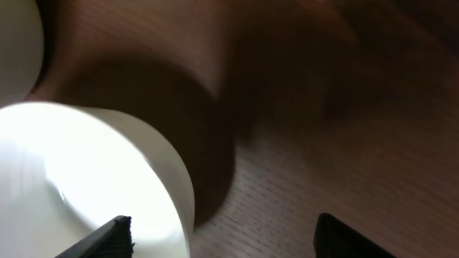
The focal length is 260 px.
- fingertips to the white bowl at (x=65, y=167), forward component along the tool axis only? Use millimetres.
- Approximately 65 mm.
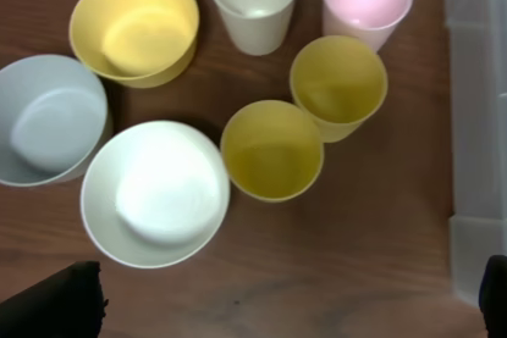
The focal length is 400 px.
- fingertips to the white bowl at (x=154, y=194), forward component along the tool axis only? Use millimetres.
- Approximately 233 mm.
